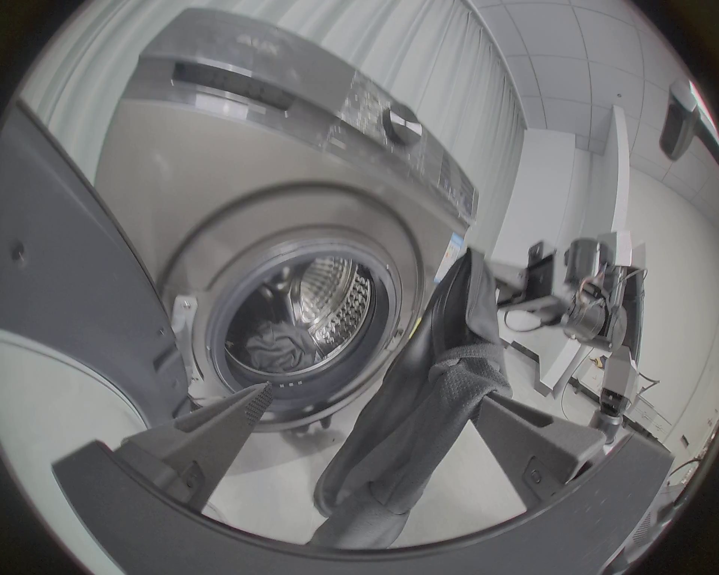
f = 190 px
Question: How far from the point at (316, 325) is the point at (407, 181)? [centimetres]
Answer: ~40.3 cm

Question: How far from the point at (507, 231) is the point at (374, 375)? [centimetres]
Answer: ~251.3 cm

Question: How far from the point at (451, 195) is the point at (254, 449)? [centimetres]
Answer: ~64.8 cm

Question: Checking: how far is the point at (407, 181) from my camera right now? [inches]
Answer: ~9.7 in

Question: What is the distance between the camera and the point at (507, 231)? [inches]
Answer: ~77.3 in

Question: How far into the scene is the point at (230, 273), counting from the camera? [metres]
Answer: ~0.184 m

